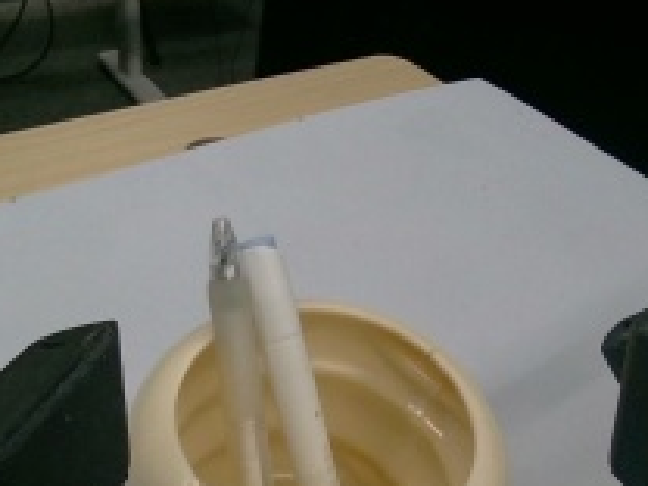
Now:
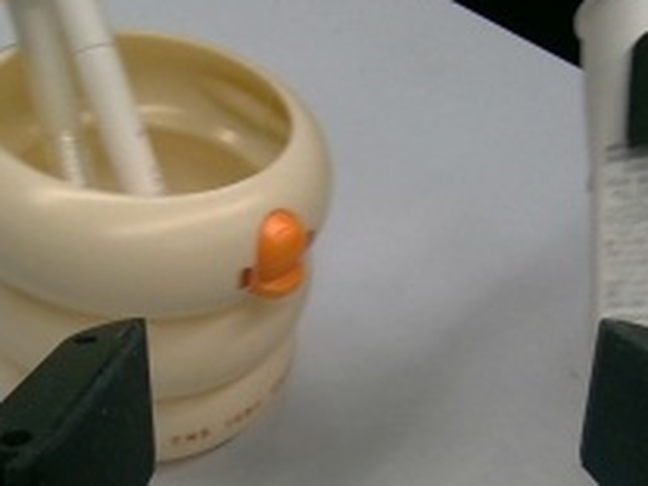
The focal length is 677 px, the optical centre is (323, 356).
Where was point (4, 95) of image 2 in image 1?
[195, 379]
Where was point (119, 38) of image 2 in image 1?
[304, 316]
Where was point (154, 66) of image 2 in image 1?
[332, 333]
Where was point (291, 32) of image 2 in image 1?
[437, 191]
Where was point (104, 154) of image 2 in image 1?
[279, 427]
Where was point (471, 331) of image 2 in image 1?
out of view
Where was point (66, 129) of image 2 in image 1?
[249, 411]
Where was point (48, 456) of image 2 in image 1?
on the gripper
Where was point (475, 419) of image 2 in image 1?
out of view
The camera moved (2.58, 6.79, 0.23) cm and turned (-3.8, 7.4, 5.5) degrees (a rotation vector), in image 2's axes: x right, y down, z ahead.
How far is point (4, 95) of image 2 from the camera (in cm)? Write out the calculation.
In image 1: (195, 379)
Lens distortion: small
With the camera's turn undone = (195, 379) rotated by (3.8, -7.4, -5.5) degrees = (103, 351)
Parallax in y = 351 - 95 = 256 px
Pixels from centre = 351 - 356 = -5 px
Depth = (focal length × move down - pixels from centre × move ahead) / parallax = (677 × 6.79 - (-5) × 0.23) / 256 = (4596.83 - (-1.15)) / 256 = 4597.98 / 256 = 18.0 cm
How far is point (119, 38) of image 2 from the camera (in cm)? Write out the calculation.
In image 1: (304, 316)
Lens distortion: small
With the camera's turn undone = (304, 316) rotated by (3.8, -7.4, -5.5) degrees = (209, 276)
Parallax in y = 276 - 38 = 238 px
Pixels from centre = 276 - 356 = -80 px
Depth = (focal length × move down - pixels from centre × move ahead) / parallax = (677 × 6.79 - (-80) × 0.23) / 238 = (4596.83 - (-18.4)) / 238 = 4615.23 / 238 = 19.4 cm
